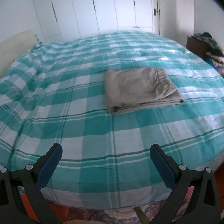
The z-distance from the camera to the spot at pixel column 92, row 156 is 10.5 in.
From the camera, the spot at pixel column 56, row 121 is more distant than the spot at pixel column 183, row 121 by 2.5 in.
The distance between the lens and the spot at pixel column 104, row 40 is 38.6 in.
